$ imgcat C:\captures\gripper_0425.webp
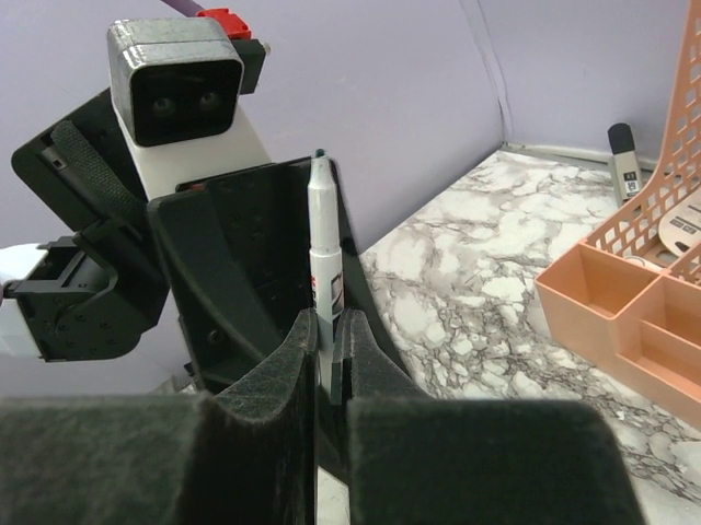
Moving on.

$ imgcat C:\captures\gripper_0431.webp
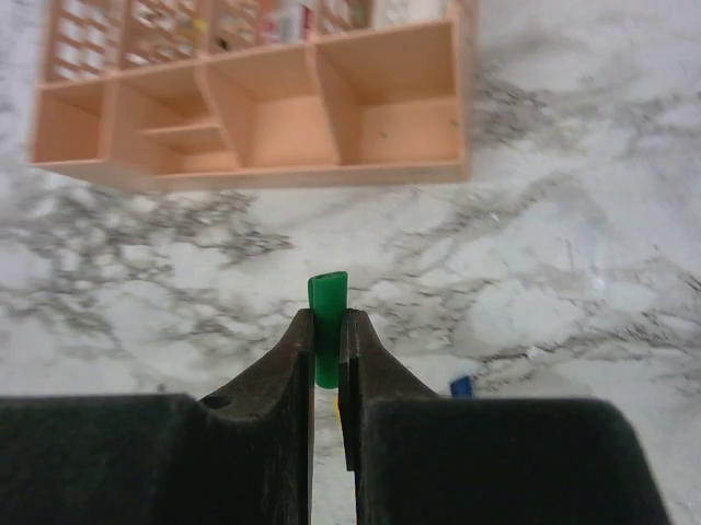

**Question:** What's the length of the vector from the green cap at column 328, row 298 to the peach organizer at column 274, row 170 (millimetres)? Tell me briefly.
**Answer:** Close to 191 mm.

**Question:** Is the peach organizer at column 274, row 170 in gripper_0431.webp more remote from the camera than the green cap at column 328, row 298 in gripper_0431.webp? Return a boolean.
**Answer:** true

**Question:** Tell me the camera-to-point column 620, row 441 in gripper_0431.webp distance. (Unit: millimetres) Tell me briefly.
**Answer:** Close to 33 mm.

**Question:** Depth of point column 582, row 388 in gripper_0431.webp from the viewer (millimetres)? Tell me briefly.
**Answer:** 261 mm, roughly.

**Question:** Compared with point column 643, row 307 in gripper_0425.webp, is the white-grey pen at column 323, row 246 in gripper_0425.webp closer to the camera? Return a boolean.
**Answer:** true

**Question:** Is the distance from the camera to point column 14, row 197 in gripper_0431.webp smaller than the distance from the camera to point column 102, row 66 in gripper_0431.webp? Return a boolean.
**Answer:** false

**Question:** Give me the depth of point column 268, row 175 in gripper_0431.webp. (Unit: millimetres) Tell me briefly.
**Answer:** Around 316 mm.

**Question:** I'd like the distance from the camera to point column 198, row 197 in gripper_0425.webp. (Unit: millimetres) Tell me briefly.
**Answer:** The depth is 163 mm.

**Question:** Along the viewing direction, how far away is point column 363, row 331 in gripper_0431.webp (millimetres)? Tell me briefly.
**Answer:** 119 mm, roughly.

